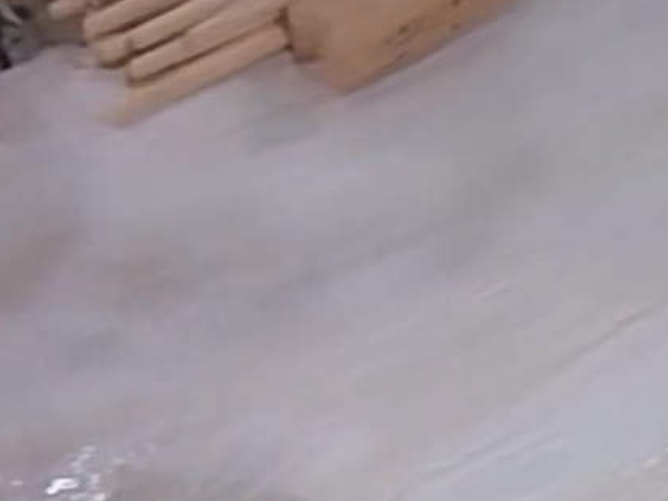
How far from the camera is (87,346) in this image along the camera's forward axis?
2.878 feet

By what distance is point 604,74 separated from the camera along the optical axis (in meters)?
1.022

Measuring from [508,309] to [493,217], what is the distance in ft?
0.272

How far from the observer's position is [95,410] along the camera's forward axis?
0.844 metres

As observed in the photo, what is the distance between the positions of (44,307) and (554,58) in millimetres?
476

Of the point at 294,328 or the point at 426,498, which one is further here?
the point at 294,328

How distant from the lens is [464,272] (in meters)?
0.906

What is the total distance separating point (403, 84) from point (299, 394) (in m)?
0.313

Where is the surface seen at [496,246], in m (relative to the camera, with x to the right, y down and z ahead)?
(0.124, -0.003, 0.919)

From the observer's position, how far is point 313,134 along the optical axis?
3.235 feet

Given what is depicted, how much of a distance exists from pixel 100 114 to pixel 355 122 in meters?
0.220

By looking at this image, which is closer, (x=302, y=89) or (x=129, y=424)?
(x=129, y=424)

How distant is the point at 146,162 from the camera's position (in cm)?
96.9

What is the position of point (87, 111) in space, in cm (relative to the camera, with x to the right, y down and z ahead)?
(-21.1, -11.9, 102.8)

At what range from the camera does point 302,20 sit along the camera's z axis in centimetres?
101.2

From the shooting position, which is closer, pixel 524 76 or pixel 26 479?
pixel 26 479

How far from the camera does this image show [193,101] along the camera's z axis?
99.9 cm

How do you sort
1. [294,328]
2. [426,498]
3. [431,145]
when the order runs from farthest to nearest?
[431,145] → [294,328] → [426,498]

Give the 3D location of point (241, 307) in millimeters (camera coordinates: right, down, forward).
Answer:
(-67, 41, 887)

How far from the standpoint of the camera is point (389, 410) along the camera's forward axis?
0.831 metres

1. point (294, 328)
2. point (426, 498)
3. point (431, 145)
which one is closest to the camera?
point (426, 498)

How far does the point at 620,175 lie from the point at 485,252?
5.16 inches

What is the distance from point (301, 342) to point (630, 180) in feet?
0.963
